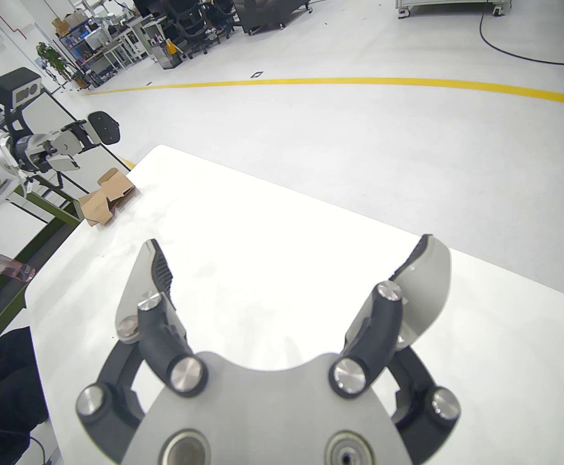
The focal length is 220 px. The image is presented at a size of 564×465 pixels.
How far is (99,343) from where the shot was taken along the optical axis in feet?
1.246

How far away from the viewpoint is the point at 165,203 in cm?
51.5

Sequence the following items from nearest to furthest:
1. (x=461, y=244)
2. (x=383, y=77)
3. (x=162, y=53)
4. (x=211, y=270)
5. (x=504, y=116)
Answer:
(x=211, y=270)
(x=461, y=244)
(x=504, y=116)
(x=383, y=77)
(x=162, y=53)

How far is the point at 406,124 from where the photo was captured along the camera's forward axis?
1235 mm

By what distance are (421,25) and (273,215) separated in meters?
2.844

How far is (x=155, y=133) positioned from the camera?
2.103m

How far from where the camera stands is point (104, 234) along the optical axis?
1.739 feet

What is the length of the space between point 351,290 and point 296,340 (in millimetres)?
97

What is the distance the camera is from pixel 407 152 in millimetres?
1130

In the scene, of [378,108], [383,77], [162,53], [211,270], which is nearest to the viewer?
[211,270]

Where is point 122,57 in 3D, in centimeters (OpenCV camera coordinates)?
(-250.4, -273.2, 300.9)

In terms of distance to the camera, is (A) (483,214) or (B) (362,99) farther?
(B) (362,99)

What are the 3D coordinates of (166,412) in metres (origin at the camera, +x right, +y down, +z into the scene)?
(-0.028, 0.044, 0.050)

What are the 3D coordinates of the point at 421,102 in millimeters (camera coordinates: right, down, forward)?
(890, -830, 1293)

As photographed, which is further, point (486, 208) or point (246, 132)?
point (246, 132)

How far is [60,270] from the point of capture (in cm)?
51.8

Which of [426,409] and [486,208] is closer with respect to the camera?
[426,409]

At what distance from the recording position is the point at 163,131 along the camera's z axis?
209.6cm

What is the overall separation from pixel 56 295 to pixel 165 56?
3.444 m

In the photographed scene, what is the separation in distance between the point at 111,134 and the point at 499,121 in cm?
167.8

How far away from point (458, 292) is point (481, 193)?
0.965 metres

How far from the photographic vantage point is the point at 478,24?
1.598 meters

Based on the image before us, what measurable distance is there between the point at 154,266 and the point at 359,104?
1.761 m
